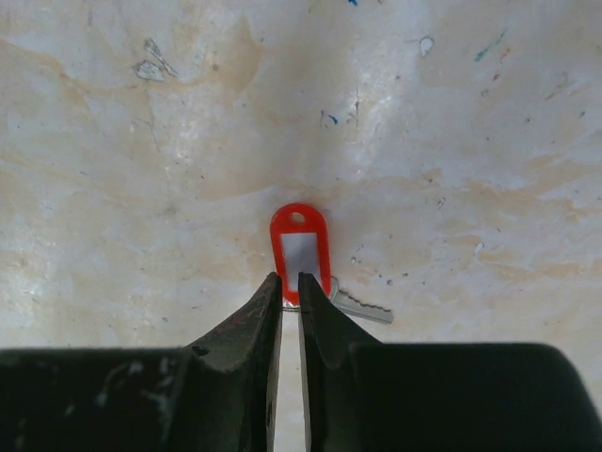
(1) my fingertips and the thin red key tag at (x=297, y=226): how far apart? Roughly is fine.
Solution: 22 millimetres
